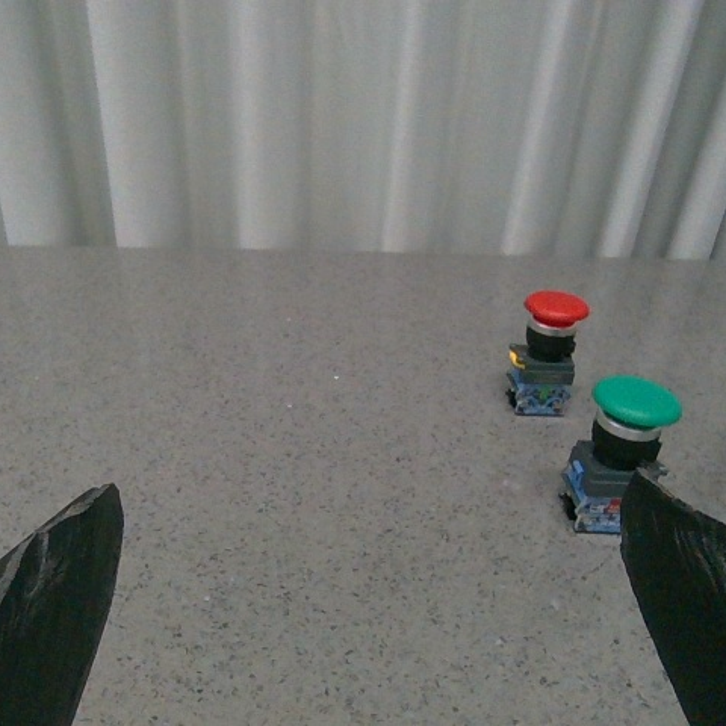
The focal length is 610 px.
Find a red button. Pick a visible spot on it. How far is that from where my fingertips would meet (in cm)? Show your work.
Where the fingertips would meet: pixel (366, 481), depth ≈ 10.2 cm
Red button: pixel (555, 309), depth ≈ 36.1 cm
Ahead = object depth - fingertip depth = 36.1 - 10.2 = 25.9 cm
Right of the fingertips ≈ 14.0 cm
Down from the fingertips ≈ -5.6 cm
Straight-line distance = √(ahead² + right² + down²) = √(25.9² + 14.0² + (-5.6)²) = 30.0 cm
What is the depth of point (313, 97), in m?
0.63
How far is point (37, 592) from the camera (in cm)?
7.2
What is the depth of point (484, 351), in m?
0.47
